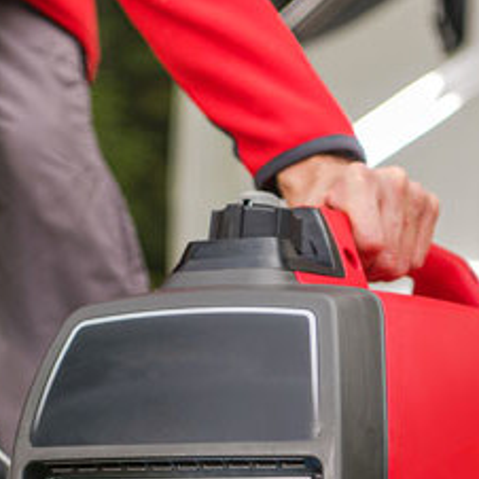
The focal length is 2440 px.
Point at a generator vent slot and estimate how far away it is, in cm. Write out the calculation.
Position in the image: (185, 467)
Edge pixels: (47, 469), (318, 465)
Apparent size = √((318 - 47)² + (469 - 465)²) = 271 px
Real size ≈ 16.1 cm
Distance = focal length × real size / apparent size = 2440 × 16.1 / 271 = 145.0 cm
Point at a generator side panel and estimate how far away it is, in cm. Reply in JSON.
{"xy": [219, 463], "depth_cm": 143.8}
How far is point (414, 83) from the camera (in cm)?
203.7
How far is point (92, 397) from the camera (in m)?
1.48
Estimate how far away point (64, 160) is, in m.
2.02
